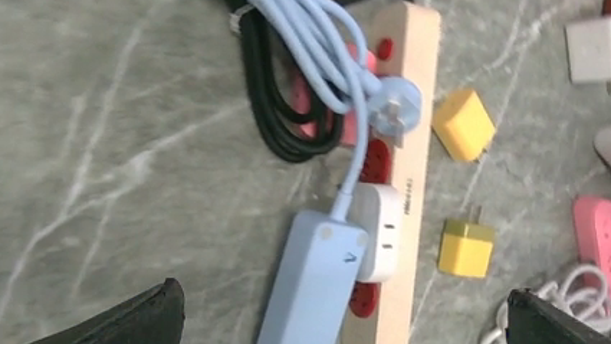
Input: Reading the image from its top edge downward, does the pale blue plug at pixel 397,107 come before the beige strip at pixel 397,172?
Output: yes
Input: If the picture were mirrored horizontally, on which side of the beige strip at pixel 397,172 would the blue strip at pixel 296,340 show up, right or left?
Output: right
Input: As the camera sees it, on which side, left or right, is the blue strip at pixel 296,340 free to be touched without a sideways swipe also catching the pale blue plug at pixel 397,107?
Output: left
